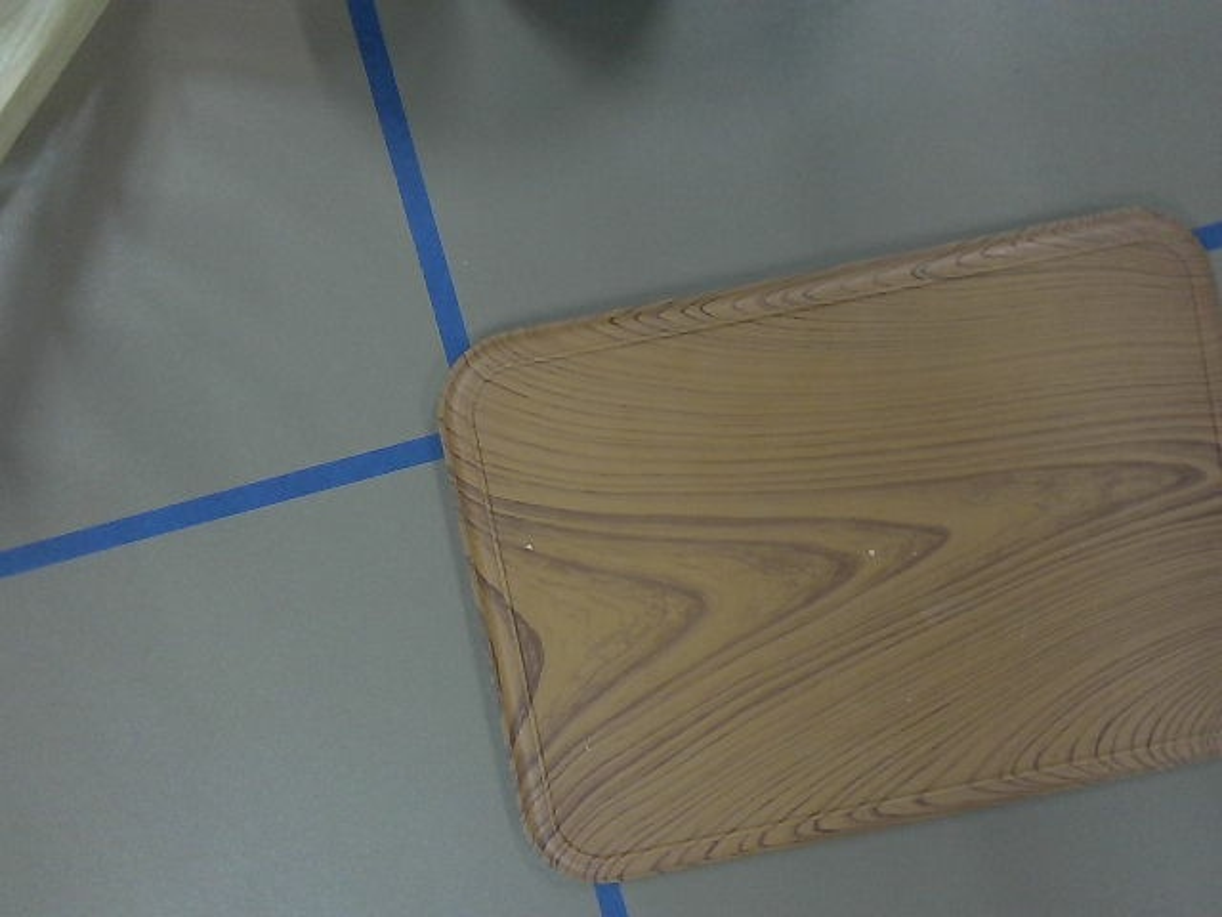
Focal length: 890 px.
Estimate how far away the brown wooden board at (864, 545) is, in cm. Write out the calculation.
Real size ≈ 21.4 cm
Edge pixels: (810, 276), (920, 817)
Size in the image = √((920 - 810)² + (817 - 276)²) = 552 px
Depth = focal length · real size / size in the image = 890 · 21.4 / 552 = 34.5 cm
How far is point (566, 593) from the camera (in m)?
0.340
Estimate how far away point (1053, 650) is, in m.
0.343
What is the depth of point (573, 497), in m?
0.339
